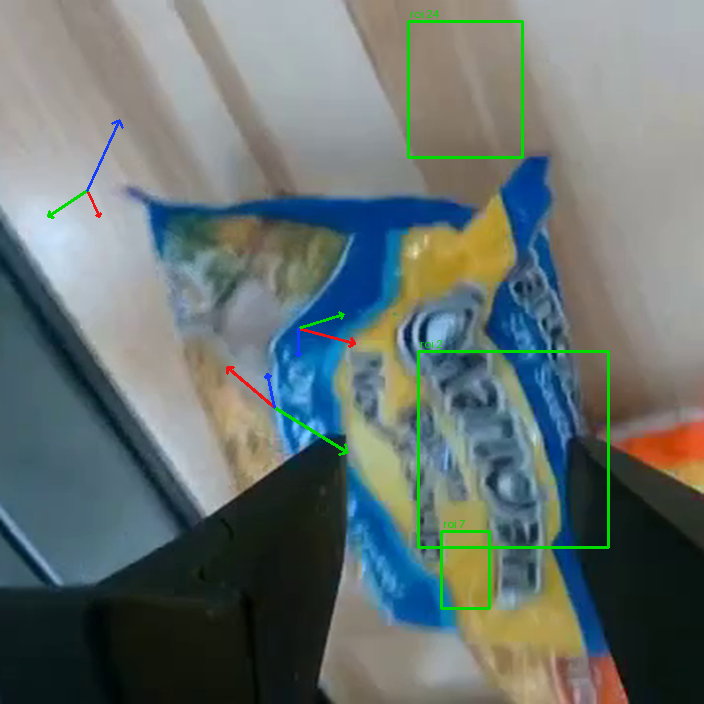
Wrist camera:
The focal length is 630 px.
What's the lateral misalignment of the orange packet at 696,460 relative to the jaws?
right: 2.6 in

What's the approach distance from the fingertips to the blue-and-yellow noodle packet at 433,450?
~1.3 in

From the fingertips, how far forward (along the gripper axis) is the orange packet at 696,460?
~1.9 in

